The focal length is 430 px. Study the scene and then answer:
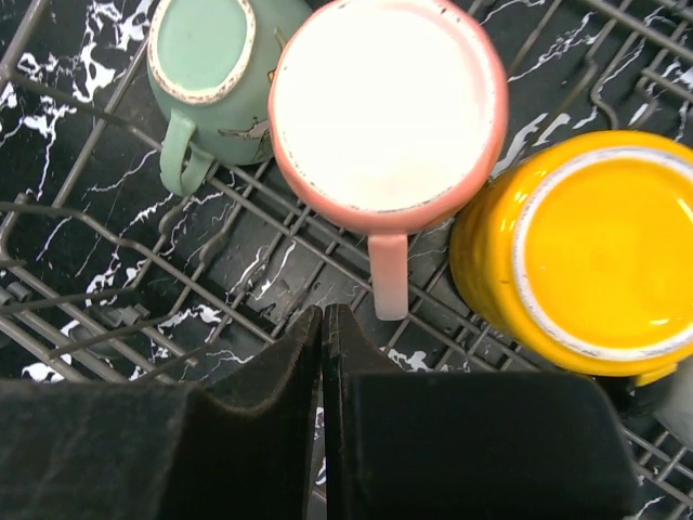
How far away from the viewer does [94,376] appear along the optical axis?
273 mm

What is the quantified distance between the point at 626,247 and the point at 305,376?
0.364 ft

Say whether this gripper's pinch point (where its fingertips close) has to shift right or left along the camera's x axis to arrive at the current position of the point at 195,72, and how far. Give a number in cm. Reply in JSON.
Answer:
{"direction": "left", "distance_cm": 5.3}

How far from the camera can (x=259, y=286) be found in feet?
0.827

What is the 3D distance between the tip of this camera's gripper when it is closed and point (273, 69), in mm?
104

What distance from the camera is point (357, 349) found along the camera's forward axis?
9.9cm

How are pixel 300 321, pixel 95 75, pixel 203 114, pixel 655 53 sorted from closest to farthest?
pixel 300 321, pixel 203 114, pixel 655 53, pixel 95 75

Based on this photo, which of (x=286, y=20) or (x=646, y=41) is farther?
(x=646, y=41)

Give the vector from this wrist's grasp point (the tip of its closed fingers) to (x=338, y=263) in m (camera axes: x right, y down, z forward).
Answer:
(0.003, -0.017, 0.088)

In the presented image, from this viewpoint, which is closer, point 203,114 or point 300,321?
point 300,321

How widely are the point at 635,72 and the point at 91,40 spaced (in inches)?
12.21

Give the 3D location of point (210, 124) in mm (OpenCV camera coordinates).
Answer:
(-59, -61, 184)

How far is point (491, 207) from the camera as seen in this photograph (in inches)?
6.00

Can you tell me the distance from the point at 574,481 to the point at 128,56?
305 millimetres

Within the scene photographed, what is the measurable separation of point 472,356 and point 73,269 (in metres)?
0.252

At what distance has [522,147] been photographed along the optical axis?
0.226m

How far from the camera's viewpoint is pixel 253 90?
17.6cm

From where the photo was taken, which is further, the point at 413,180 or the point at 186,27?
the point at 186,27

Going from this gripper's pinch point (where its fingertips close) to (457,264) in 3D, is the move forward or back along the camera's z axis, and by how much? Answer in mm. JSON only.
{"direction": "forward", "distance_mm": 53}

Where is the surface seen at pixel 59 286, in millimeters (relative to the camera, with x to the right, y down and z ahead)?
(-187, 15, 273)

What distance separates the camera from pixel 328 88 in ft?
0.450

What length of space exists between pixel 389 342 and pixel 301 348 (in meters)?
0.149

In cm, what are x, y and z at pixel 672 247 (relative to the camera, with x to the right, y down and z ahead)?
(10.4, -0.5, 13.5)

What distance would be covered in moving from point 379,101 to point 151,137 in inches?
7.07

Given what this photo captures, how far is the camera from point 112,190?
26.3 cm

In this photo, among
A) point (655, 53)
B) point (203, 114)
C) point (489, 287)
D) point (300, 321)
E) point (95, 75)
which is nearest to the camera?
point (300, 321)

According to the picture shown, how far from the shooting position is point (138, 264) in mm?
264
